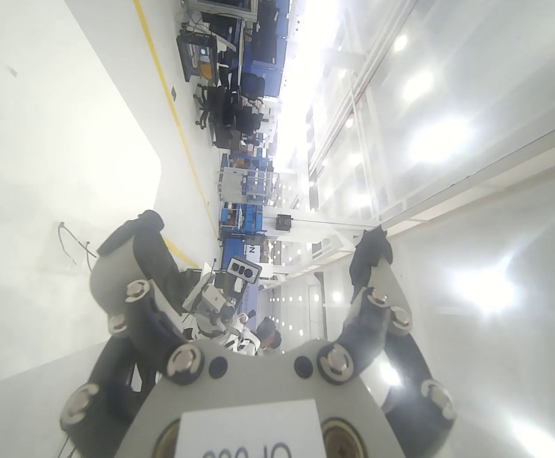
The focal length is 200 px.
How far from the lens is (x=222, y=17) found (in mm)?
2402

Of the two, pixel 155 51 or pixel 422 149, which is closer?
pixel 155 51

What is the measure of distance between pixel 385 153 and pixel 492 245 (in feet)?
10.876

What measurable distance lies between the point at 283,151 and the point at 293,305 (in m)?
5.707

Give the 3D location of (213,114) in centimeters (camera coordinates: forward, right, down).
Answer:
(346.3, -117.1, -205.2)

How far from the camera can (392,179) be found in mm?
5751

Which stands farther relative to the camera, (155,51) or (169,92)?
(169,92)

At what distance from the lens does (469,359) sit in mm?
4061

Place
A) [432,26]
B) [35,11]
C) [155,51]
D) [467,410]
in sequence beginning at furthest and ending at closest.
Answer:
[432,26] > [467,410] > [155,51] > [35,11]

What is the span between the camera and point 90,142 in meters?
0.386

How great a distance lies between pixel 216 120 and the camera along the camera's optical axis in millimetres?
3547

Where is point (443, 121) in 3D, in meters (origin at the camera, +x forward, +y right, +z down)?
(4.538, 3.612, -2.349)

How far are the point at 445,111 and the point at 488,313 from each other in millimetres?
4178

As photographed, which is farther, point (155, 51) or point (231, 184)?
point (231, 184)

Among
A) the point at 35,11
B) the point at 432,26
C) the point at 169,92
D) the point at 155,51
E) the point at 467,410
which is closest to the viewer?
the point at 35,11

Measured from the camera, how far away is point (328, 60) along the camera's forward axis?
6041 millimetres

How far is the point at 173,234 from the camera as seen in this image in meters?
2.672

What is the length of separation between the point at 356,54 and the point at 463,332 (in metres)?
7.660

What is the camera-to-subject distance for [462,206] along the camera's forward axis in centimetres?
452.2

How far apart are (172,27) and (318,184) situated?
22.400 ft

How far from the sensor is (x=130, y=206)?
1.813 feet

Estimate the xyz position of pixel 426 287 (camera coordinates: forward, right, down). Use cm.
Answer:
(501.4, 353.9, 139.7)

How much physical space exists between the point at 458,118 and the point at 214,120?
194.83 inches
